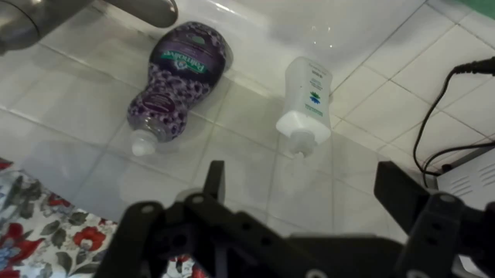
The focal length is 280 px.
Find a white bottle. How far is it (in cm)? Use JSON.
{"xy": [303, 124], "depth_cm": 36.8}
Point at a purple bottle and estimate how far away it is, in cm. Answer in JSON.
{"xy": [188, 59], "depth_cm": 36.9}
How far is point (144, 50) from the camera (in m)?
0.468
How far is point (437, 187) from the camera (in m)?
0.577
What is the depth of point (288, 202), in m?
0.419
